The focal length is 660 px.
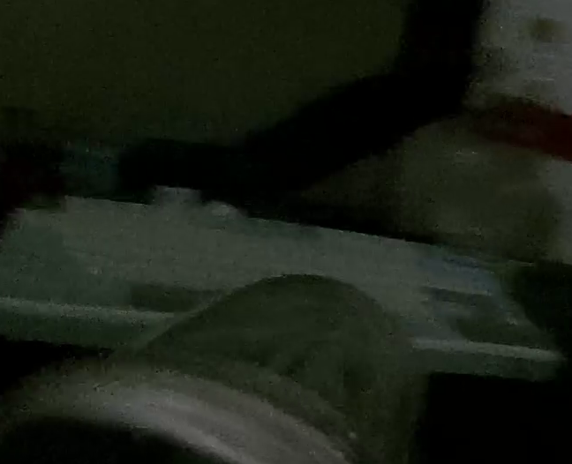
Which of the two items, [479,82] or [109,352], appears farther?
[479,82]

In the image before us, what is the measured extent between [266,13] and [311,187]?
0.159 metres

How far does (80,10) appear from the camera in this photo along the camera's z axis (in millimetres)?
517

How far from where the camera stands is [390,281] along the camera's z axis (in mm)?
401

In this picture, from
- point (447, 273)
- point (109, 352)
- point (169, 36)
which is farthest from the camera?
point (169, 36)

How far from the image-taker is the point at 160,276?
336 mm

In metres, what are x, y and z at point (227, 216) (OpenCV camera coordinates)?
(-0.038, -0.010, 0.437)

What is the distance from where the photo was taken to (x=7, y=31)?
0.506 m

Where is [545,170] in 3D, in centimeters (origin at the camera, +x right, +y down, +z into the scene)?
(26.0, -6.8, 65.1)

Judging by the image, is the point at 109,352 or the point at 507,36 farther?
the point at 507,36

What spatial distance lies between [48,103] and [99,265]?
0.847ft

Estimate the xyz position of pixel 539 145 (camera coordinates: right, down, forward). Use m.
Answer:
(0.227, -0.084, 0.584)

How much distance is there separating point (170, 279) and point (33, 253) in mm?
74

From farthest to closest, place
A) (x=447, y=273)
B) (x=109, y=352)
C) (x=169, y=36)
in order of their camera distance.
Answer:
(x=169, y=36) > (x=447, y=273) > (x=109, y=352)

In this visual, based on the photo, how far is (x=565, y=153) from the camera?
58.7cm

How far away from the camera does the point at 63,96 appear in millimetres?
533

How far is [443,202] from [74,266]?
404 mm

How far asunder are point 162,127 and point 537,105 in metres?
0.330

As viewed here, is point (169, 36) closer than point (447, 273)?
No

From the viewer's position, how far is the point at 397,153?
24.07 inches

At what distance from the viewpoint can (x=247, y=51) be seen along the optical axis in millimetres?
558

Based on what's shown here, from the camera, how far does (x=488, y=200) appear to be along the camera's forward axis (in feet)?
2.116

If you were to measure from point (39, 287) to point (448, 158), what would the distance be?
0.429m
